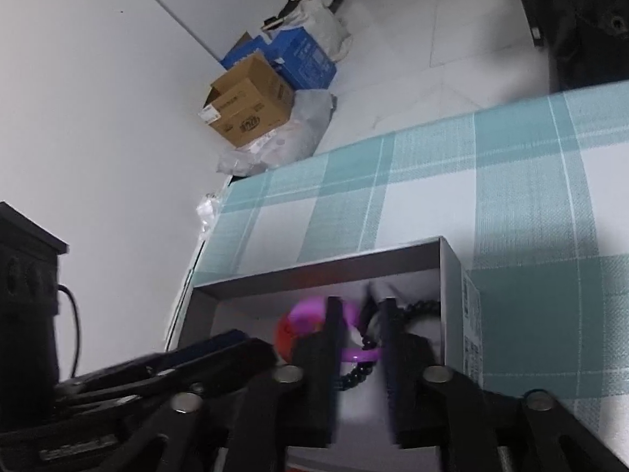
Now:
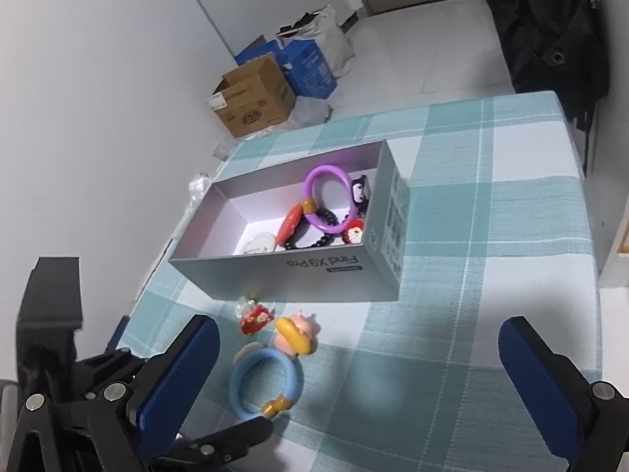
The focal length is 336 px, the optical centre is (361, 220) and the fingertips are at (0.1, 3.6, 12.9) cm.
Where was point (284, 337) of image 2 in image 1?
out of view
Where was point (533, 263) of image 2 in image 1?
out of view
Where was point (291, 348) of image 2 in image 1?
out of view
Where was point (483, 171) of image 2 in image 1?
[582, 237]
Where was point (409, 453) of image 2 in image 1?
out of view
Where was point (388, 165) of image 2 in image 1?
[455, 280]
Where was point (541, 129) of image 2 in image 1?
out of view
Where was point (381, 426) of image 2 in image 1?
out of view
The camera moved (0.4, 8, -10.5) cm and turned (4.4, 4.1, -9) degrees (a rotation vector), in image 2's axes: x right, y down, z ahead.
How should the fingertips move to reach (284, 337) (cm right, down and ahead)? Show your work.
Same point in image 1: out of view, so can't triangulate
Depth ≈ 20.9 cm
Right of the camera ≈ -5.1 cm
Down from the camera ≈ 7.7 cm
Offset = (right, down, depth) − fingertips = (-5.1, 7.7, 20.9) − (0.1, 3.6, 12.9) = (-5.2, 4.1, 8.0) cm
Between the fingers? no
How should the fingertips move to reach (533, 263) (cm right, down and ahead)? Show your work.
Same point in image 1: out of view, so can't triangulate
Depth ≈ 19.4 cm
Right of the camera ≈ 11.1 cm
Down from the camera ≈ 2.8 cm
Offset = (right, down, depth) − fingertips = (11.1, 2.8, 19.4) − (0.1, 3.6, 12.9) = (11.0, -0.8, 6.5) cm
Between the fingers? no
